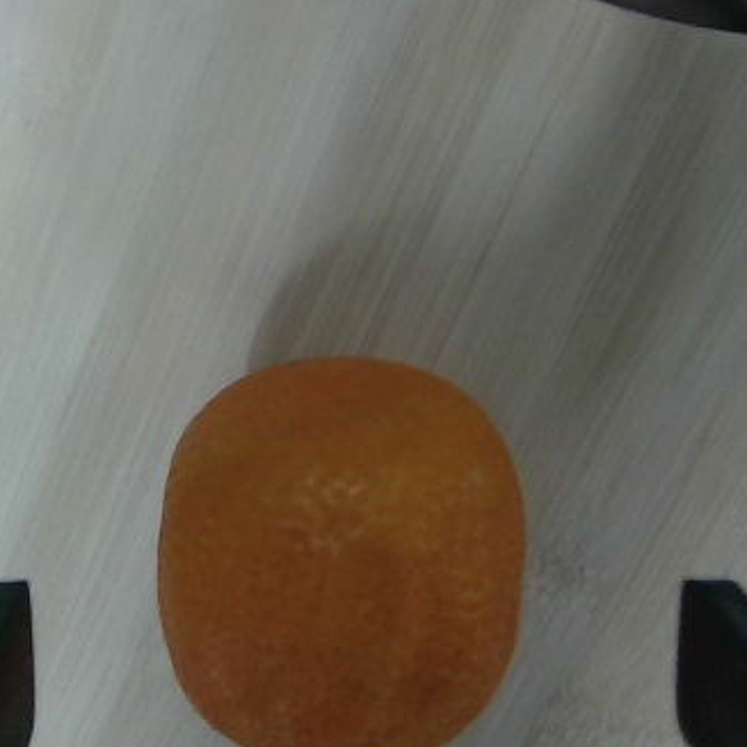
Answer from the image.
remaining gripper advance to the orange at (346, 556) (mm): 18
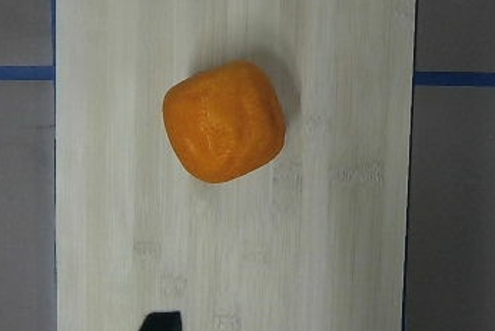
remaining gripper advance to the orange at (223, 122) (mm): 230
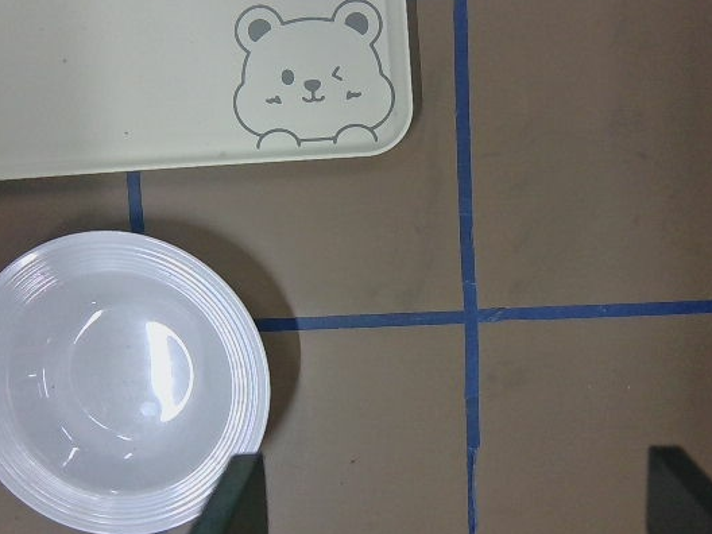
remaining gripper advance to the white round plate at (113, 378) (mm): 306
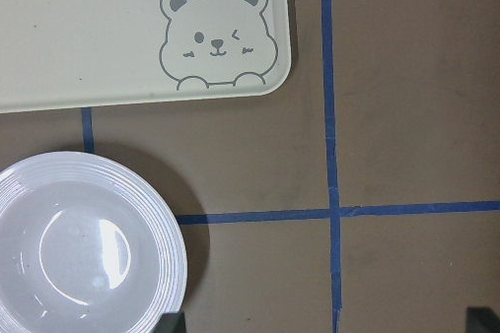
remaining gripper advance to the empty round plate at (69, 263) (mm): 304
